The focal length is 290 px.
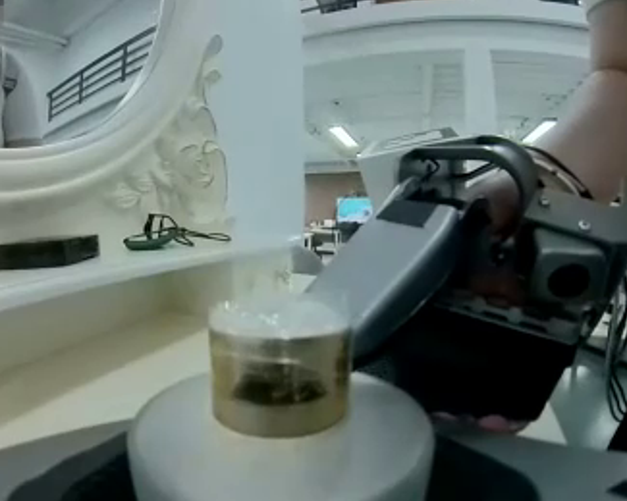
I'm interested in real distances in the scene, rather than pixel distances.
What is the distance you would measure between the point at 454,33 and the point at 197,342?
319.3 cm

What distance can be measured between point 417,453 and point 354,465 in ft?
0.064

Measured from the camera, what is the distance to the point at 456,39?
7.369 feet

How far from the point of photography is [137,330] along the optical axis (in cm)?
26.2

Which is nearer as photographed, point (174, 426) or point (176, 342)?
point (174, 426)

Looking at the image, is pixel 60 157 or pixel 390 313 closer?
pixel 390 313

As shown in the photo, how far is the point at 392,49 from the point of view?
7.947ft

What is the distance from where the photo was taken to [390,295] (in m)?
0.095

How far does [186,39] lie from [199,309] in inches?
14.87

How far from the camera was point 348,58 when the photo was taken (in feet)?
8.417

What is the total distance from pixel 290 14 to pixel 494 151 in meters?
0.940

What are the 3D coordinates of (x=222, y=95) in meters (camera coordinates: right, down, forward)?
(-0.143, -0.260, 0.437)

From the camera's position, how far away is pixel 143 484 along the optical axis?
55mm

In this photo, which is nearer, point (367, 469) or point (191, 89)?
point (367, 469)

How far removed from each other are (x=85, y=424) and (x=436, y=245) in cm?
20.6

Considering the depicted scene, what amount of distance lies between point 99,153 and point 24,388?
0.218 metres

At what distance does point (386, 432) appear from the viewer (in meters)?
0.076

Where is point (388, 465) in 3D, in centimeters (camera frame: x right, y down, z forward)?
(2.1, 5.5, 6.4)

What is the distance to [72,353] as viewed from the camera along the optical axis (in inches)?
7.63

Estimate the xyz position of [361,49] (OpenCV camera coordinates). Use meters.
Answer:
(0.500, -1.913, 2.503)

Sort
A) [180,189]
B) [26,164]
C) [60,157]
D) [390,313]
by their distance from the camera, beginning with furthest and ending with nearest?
[180,189], [60,157], [26,164], [390,313]

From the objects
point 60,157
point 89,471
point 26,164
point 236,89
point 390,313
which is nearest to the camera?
point 89,471

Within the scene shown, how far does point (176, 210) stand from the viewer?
34.7 cm
